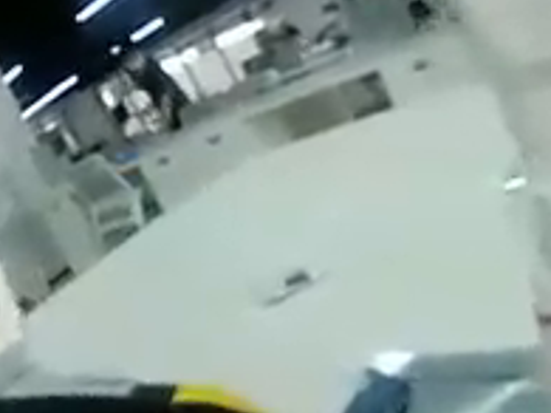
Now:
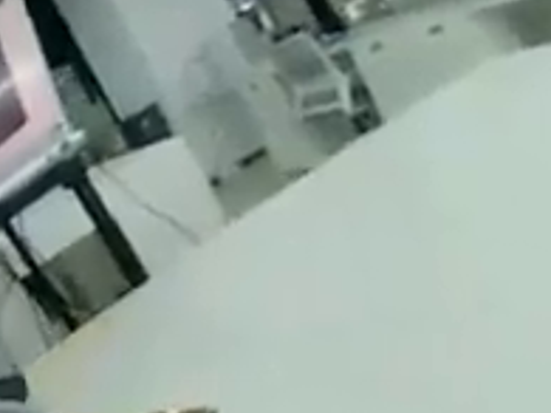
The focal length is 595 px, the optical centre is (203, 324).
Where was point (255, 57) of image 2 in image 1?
[53, 180]
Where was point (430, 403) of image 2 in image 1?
[119, 376]
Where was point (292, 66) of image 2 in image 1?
[88, 185]
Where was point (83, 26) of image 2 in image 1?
out of view
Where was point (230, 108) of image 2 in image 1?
[33, 231]
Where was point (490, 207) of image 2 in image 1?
[182, 275]
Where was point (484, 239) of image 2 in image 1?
[171, 293]
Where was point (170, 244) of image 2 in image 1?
out of view
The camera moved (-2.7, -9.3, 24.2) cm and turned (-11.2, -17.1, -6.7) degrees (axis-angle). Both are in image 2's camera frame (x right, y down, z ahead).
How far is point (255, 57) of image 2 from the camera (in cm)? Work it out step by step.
Same point in image 1: (53, 180)
Lens distortion: too large to triangulate
Estimated depth ~ 357.8 cm
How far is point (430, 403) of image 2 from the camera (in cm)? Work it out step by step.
Same point in image 1: (119, 376)
Lens distortion: too large to triangulate
Estimated depth ~ 26.9 cm
